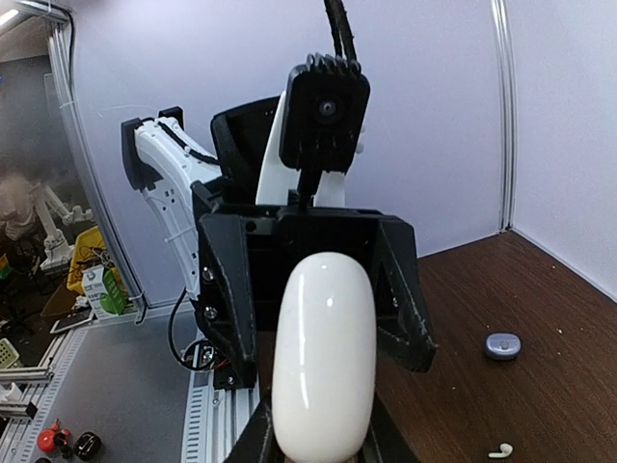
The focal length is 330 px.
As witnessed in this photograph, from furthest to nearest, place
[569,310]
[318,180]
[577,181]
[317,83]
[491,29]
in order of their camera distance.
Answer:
[491,29] > [577,181] > [569,310] > [318,180] > [317,83]

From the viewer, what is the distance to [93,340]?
644mm

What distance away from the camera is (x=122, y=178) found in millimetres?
617

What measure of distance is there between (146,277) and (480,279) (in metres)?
0.768

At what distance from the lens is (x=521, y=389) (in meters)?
0.380

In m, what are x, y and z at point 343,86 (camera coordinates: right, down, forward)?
(0.013, -0.060, 0.129)

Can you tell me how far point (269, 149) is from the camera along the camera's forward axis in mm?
171

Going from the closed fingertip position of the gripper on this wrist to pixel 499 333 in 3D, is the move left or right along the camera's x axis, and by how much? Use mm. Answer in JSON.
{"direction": "right", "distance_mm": 326}

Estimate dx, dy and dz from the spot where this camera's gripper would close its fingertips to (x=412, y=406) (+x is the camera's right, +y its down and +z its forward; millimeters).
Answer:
(141, 201, 318)

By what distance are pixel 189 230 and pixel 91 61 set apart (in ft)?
1.460

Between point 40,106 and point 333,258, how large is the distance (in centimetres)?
87.9

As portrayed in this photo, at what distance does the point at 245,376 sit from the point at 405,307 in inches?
2.70

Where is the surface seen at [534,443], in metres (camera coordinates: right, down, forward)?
(0.292, 0.282, 0.297)

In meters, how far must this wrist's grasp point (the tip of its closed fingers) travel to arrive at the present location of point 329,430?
0.041

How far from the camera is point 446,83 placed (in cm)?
66.7

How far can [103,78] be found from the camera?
0.529 metres

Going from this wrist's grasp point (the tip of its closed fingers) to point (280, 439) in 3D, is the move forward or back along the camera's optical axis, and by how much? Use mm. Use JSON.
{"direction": "back", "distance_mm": 33}

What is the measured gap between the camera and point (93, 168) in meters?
0.595

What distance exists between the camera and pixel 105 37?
495 mm

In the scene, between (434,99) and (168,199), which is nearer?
(168,199)

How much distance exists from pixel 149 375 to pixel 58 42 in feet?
2.351

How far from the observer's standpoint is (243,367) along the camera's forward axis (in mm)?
95

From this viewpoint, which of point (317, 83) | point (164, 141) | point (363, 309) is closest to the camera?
point (363, 309)

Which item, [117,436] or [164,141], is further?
[117,436]

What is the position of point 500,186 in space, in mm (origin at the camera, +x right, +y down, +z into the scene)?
(521, -118, 801)

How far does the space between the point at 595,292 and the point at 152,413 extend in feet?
2.893
